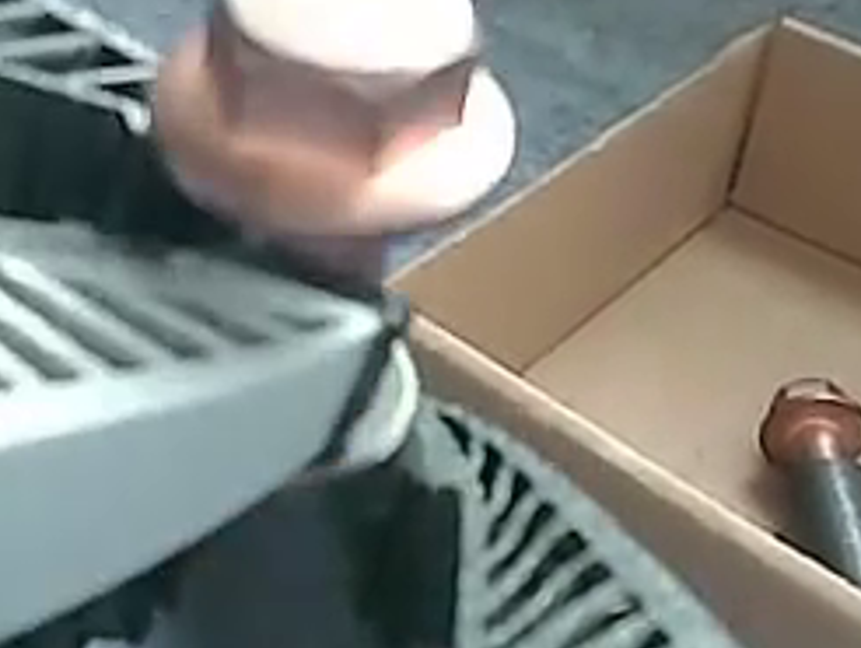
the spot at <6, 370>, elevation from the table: 16.4 cm
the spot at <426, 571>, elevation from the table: 13.1 cm
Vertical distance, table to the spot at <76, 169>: 15.7 cm
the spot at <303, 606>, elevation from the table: 13.0 cm
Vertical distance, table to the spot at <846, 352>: 0.0 cm
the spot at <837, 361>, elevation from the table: 0.0 cm
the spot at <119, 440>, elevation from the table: 16.0 cm
